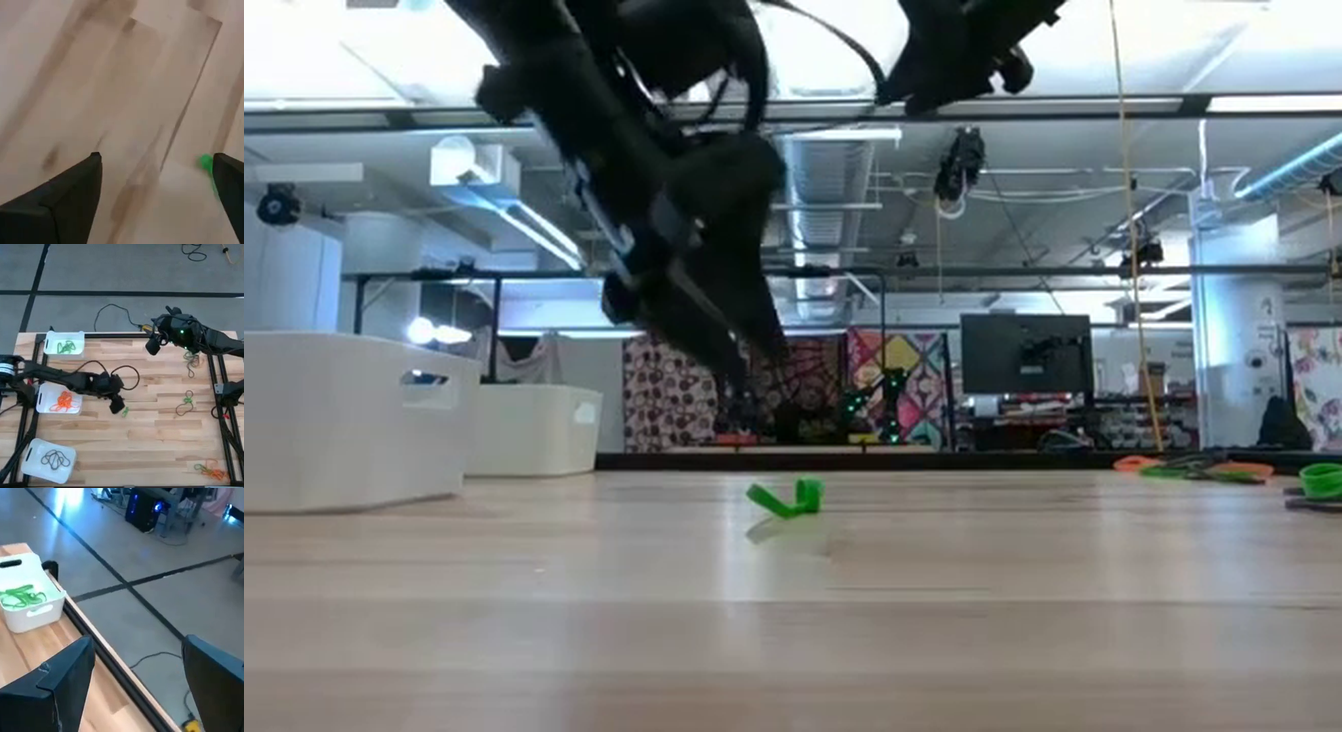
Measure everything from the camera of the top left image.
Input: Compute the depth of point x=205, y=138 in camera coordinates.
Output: The camera is 0.19 m from point x=205, y=138.
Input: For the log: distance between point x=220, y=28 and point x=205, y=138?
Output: That's roughly 0.12 m.
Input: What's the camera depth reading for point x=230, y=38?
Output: I'd say 0.22 m.
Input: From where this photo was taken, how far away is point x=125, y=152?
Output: Maybe 0.18 m.
